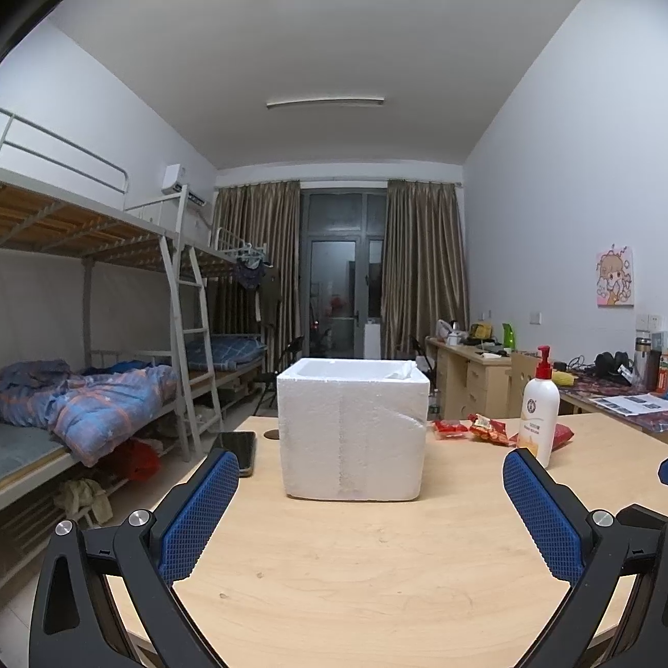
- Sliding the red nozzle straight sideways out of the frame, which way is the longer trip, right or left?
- left
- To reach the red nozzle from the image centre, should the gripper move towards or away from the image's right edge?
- towards
